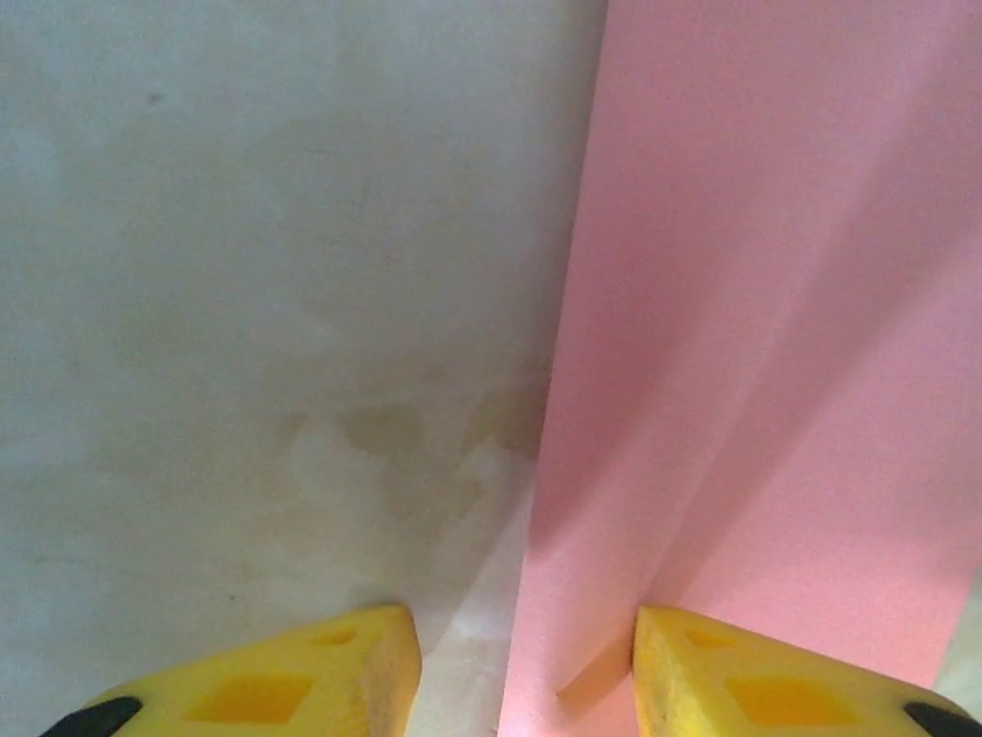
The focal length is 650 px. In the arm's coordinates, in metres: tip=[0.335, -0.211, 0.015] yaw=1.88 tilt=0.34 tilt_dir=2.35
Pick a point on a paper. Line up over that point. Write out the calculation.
Paper: at (789, 329)
Where the gripper would land: (514, 624)
Gap right in the image ~ 0.041 m
Gap up in the image ~ 0.043 m
Image right, in the arm's axes = (cos(yaw), sin(yaw)) = (cos(1.88), sin(1.88)) = (-0.304, 0.953)
Image up, in the arm's axes = (-sin(yaw), cos(yaw)) = (-0.953, -0.304)
Move = gap right * image right + gap up * image up = 0.041 * (-0.304, 0.953) + 0.043 * (-0.953, -0.304) = (-0.053, 0.026) m
Goal = tip + move = (0.335, -0.211) + (-0.053, 0.026) = (0.282, -0.185) m
Distance to move = sqrt((-0.053)**2 + 0.026**2) = 0.059 m
Lined up already (within 0.02 m)? 0.059 >= 0.02, so no
